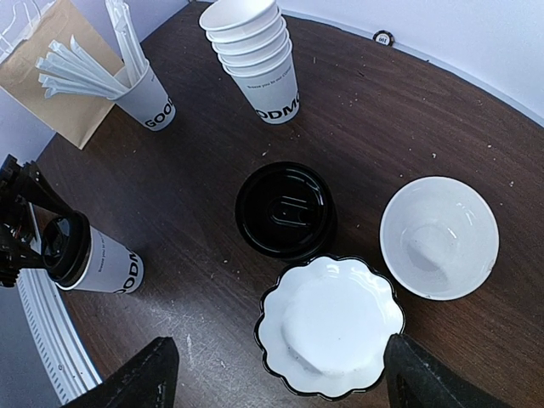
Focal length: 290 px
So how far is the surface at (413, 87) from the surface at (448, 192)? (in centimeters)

20.3 cm

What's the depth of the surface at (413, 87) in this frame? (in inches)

14.6 in

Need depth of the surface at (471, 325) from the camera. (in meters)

0.239 m

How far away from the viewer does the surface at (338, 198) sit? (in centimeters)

33.6 cm

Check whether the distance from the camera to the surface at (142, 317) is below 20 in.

Yes

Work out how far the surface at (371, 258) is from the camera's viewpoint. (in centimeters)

29.9 cm

